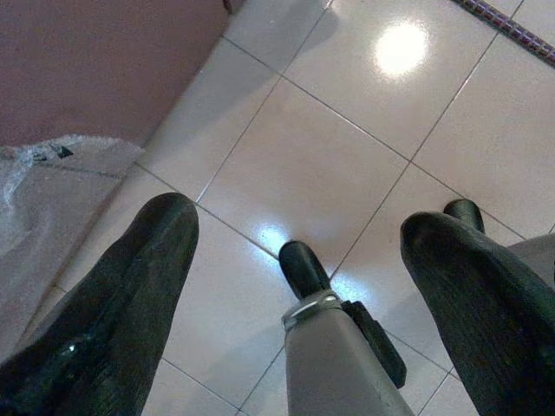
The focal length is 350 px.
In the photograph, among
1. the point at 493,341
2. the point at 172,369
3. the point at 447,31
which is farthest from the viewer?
the point at 172,369

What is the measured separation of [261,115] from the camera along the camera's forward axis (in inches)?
25.09

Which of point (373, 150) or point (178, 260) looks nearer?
point (178, 260)

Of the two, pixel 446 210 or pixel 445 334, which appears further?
pixel 446 210

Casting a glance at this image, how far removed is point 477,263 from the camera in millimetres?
71

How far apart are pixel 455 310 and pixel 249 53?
636 mm

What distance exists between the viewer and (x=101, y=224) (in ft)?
2.225

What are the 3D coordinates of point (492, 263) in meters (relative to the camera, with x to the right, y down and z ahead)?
(0.043, 0.011, 0.069)

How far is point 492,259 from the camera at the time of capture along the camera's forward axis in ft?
0.229

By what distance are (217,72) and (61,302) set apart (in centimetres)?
63.9

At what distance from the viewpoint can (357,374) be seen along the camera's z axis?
20.9 cm

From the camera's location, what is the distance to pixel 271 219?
0.663 m

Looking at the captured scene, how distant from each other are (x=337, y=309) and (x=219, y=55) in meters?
0.484

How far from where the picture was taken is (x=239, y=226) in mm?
674

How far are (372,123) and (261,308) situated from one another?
0.406 meters

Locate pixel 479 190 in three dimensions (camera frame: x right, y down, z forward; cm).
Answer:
(37.0, -3.2, 63.6)

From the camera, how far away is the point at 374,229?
65.1cm

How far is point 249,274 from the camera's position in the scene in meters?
0.668

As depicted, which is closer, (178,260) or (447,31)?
(178,260)

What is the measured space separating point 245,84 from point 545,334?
636mm

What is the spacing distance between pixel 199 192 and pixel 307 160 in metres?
0.216

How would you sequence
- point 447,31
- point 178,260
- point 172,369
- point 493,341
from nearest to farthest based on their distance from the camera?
point 493,341 < point 178,260 < point 447,31 < point 172,369

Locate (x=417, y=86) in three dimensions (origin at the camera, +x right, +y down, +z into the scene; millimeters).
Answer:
(249, -218, 622)
